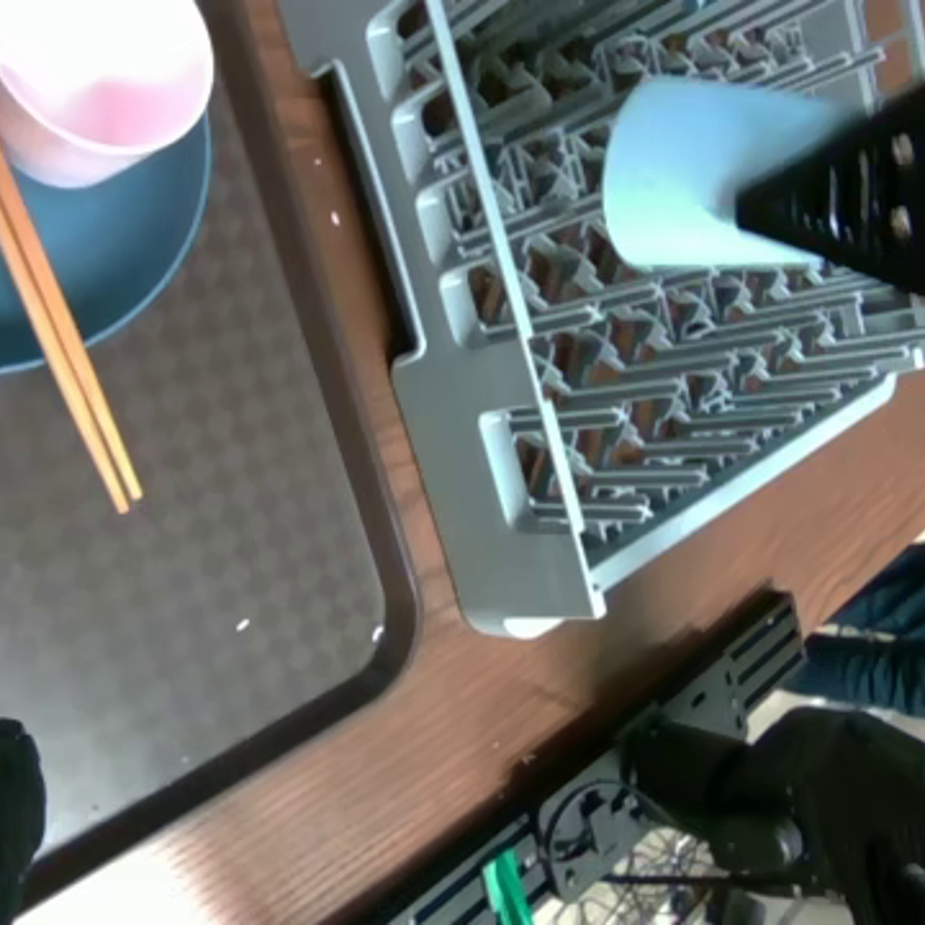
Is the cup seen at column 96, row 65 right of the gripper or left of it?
Left
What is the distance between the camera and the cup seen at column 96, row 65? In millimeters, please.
Approximately 294mm
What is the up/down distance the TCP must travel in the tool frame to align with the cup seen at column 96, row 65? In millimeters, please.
70mm up
